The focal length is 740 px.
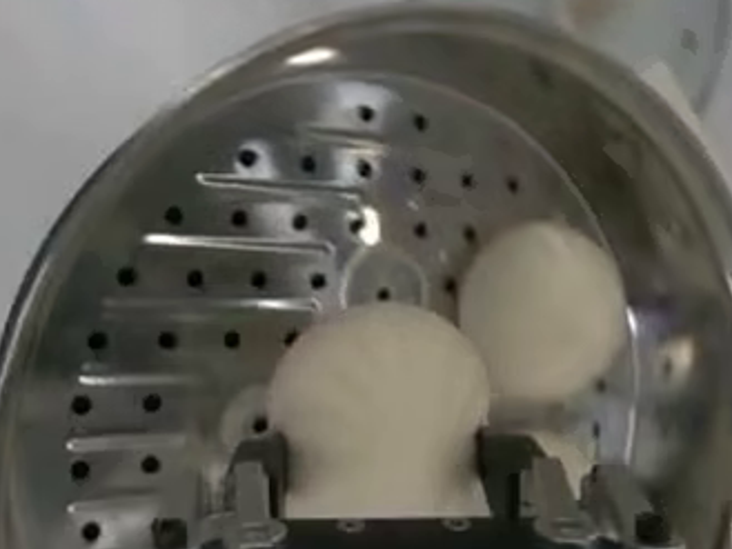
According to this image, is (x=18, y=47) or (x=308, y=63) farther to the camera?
(x=18, y=47)

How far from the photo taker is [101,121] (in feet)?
1.309

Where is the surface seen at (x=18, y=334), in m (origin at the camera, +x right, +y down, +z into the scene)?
(-0.108, 0.019, 0.225)

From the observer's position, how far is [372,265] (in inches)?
11.94

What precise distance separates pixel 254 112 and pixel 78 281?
0.089 meters

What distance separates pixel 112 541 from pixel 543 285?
19.5 centimetres

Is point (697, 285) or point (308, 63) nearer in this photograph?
point (308, 63)

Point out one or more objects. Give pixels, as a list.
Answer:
- baozi [381, 410]

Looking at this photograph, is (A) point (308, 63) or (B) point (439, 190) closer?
(A) point (308, 63)

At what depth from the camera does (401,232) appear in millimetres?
308

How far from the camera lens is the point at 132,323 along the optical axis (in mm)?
268

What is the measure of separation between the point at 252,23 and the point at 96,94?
102 mm

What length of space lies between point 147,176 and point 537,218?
0.166 m

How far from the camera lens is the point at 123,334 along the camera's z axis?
0.876ft

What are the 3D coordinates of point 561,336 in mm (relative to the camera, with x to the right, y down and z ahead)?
(80, 26, 301)

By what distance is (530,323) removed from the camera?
302 mm

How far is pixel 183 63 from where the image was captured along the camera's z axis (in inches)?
16.45

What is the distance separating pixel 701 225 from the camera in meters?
0.300
